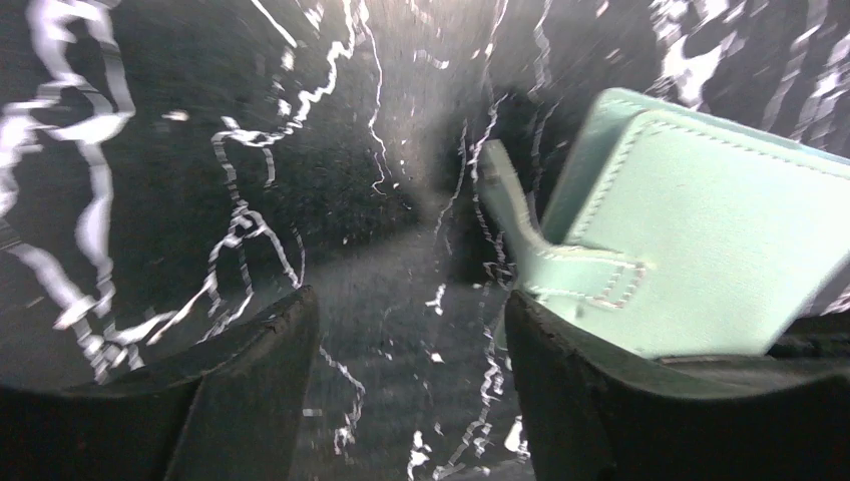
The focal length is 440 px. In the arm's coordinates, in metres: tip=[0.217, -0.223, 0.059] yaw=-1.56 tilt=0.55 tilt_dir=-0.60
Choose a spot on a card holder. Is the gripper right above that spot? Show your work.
Card holder: pixel (695, 199)
Where the gripper would land: (383, 253)
Offset right in the picture: about 0.072 m
Offset up in the picture: about 0.040 m
Picture right, in the arm's axes = (cos(yaw), sin(yaw)) = (cos(-1.56), sin(-1.56)) = (0.011, -1.000)
Picture up, in the arm's axes = (-sin(yaw), cos(yaw)) = (1.000, 0.011)
Move = offset right * picture right + offset up * picture up = 0.072 * (0.011, -1.000) + 0.040 * (1.000, 0.011) = (0.041, -0.072) m
Goal = tip + move = (0.217, -0.223) + (0.041, -0.072) = (0.258, -0.295) m
Distance to move = sqrt(0.041^2 + (-0.072)^2) = 0.083 m
Lined up (within 0.02 m)? 0.083 >= 0.02, so no
